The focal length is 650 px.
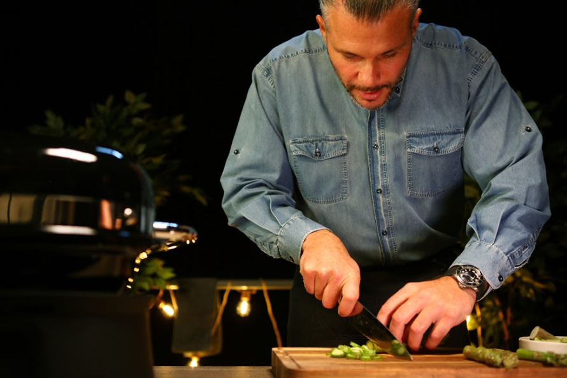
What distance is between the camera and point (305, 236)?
158 cm

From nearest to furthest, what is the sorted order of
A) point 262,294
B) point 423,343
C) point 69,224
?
point 69,224
point 423,343
point 262,294

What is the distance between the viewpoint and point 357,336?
1.73 metres

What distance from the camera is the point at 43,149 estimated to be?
0.57 metres

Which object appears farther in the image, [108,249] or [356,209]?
[356,209]

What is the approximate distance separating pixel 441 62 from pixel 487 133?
0.25 meters

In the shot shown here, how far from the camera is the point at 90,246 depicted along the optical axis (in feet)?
1.92

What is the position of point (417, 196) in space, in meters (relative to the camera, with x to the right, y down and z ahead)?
(0.37, 0.02, 1.78)

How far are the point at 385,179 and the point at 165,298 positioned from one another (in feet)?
7.93

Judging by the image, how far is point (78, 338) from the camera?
1.92 ft

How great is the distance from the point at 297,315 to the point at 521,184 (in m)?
0.70

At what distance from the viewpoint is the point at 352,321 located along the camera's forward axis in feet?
5.07

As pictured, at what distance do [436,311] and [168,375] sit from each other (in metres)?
0.59

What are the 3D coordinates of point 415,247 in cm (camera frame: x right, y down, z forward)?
(36, 16, 179)

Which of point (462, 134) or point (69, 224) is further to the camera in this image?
point (462, 134)

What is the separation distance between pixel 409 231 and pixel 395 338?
1.45ft

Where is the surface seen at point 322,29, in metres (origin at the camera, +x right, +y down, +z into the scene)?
(0.10, -0.43, 1.73)

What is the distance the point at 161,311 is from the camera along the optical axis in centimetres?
385

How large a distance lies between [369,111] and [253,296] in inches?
89.6

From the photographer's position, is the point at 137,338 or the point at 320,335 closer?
the point at 137,338

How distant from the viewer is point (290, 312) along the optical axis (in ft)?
6.19

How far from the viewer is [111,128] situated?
131 inches

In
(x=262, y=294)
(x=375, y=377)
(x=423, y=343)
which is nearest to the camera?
(x=375, y=377)
